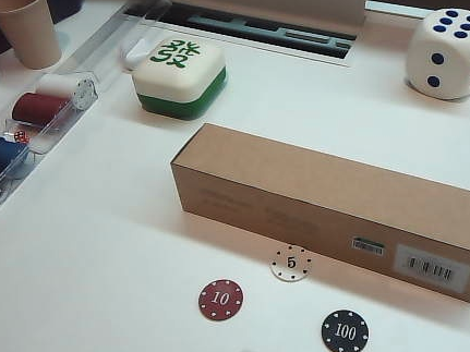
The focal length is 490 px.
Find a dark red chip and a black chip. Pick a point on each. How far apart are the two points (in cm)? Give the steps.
Dark red chip: at (221, 296), depth ~ 43.7 cm
Black chip: at (345, 329), depth ~ 41.2 cm
Offset across the image ~ 10.8 cm
Depth offset = 43.7 - 41.2 = 2.5 cm
Straight-line distance = sqrt(offset across the image**2 + depth offset**2) = sqrt(10.8**2 + 2.5**2) = 11.1 cm
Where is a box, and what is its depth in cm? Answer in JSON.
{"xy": [428, 233], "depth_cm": 39.6}
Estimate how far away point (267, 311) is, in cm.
42.6
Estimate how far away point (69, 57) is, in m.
0.713
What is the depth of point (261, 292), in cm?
43.9
